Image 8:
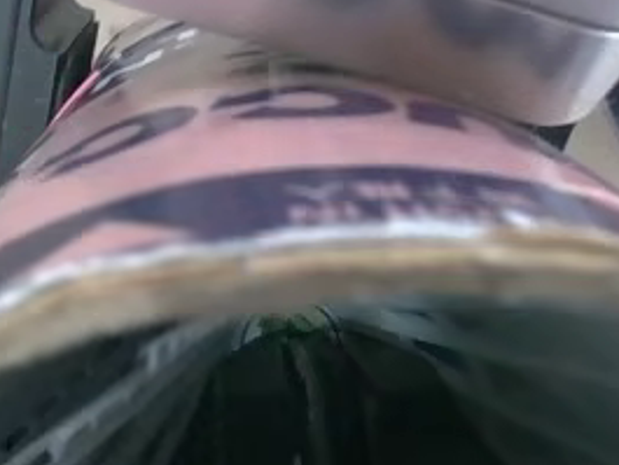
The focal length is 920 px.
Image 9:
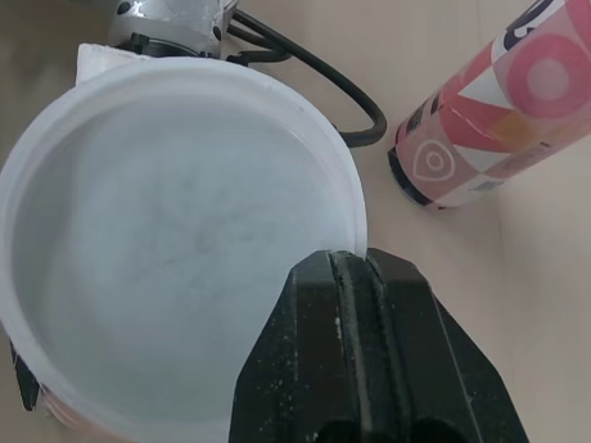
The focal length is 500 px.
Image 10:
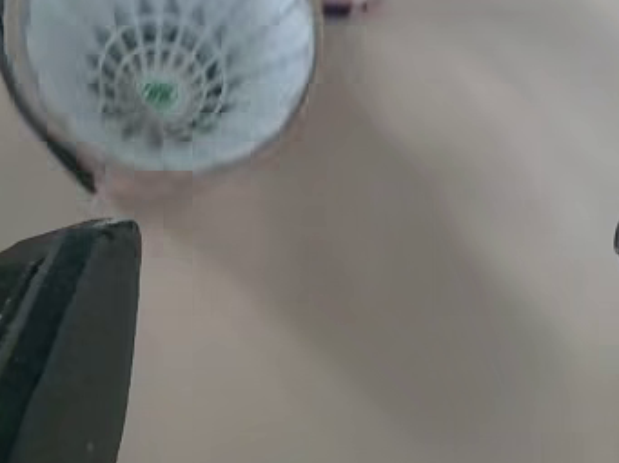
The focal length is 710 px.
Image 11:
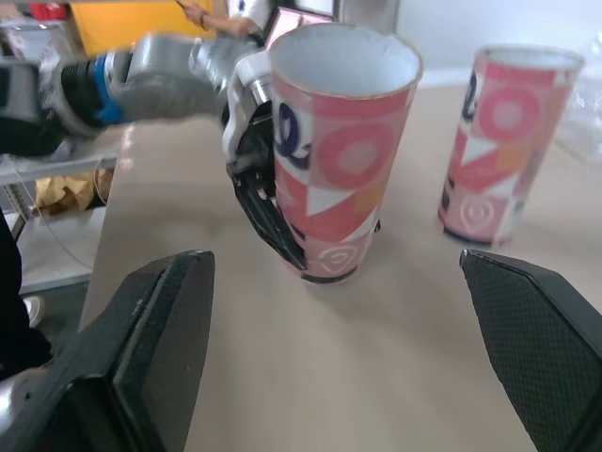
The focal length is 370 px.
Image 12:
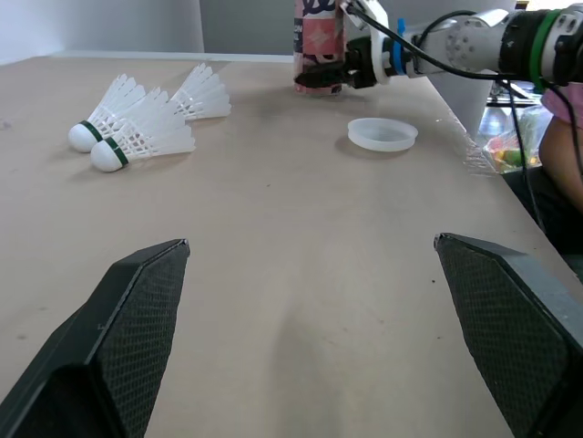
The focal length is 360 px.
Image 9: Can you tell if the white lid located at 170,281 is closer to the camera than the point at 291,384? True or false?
False.

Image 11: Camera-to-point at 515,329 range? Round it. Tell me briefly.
Roughly 8 centimetres.

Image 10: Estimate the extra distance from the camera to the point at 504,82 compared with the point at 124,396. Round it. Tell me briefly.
by 26 centimetres

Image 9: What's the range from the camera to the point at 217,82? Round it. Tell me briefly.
Close to 10 centimetres.

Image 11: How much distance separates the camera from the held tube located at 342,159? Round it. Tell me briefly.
18 centimetres.

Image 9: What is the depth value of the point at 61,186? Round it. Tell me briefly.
Maybe 9 centimetres.

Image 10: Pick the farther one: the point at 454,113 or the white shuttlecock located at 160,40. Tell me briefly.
The point at 454,113, by depth.

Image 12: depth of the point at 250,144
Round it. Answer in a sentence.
I'd say 35 centimetres.

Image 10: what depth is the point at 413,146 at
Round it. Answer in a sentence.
It's roughly 32 centimetres from the lens.

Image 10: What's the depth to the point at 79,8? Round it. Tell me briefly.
About 16 centimetres from the camera.

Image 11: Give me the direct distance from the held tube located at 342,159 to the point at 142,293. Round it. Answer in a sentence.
I'd say 13 centimetres.

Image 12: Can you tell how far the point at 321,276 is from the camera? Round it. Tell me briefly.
Close to 20 centimetres.

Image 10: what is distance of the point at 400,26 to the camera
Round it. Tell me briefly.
Approximately 37 centimetres.

